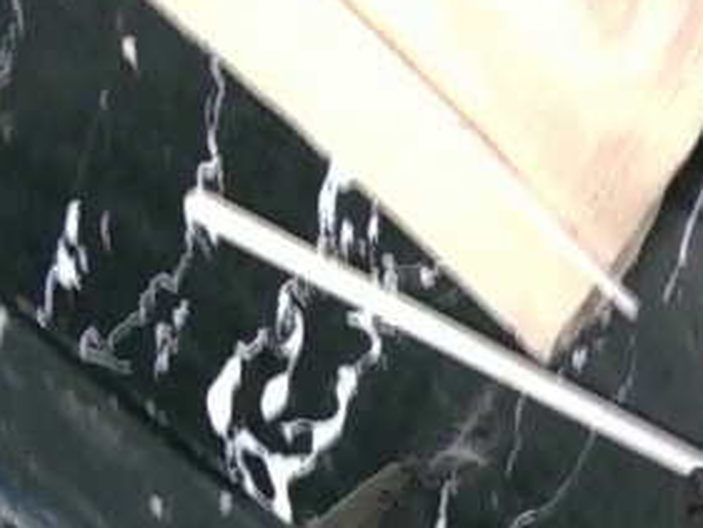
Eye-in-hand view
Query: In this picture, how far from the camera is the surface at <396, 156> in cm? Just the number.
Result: 24.0
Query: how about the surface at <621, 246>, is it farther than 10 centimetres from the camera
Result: yes
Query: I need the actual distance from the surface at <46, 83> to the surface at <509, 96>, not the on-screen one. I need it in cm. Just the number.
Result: 17.1
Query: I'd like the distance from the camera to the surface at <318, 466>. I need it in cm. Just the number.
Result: 31.3
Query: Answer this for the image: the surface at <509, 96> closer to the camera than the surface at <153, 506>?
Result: yes
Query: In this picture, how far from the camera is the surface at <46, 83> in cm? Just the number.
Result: 33.3
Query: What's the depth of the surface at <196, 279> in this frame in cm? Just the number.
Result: 32.0
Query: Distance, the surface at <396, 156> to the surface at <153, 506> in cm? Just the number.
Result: 17.1
